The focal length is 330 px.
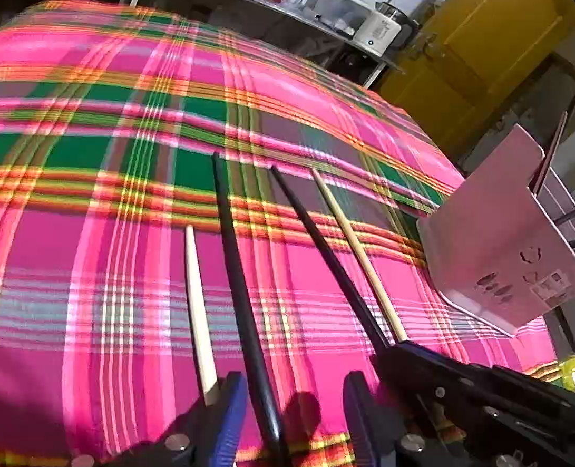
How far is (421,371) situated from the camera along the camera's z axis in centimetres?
13.6

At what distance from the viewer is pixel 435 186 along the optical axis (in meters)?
0.40

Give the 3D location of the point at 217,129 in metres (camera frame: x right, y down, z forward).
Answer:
(-0.050, -0.078, 0.226)

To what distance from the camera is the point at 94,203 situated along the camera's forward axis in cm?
14.0

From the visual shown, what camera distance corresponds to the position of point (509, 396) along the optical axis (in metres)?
0.13

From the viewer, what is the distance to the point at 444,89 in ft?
4.88

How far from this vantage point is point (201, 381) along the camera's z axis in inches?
4.38

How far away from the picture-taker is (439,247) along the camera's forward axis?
25.5 cm

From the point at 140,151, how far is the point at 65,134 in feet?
0.17

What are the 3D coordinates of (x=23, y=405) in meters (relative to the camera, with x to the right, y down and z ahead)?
(-0.092, 0.052, 0.072)

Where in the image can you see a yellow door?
(498, 25)

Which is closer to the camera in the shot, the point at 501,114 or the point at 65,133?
the point at 65,133

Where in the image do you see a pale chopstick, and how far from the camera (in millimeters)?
[198,304], 133 millimeters

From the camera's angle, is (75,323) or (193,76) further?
(193,76)

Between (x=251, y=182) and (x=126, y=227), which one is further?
(x=251, y=182)

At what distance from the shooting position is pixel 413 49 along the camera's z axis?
49.72 inches

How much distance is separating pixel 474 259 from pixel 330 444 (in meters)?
0.18

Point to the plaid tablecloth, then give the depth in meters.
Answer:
(35,230), 0.114 meters

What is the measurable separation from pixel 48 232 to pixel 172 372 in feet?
0.28

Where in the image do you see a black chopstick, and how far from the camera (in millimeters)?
(245, 304), 145 millimeters

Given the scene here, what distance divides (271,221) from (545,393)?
0.19 m
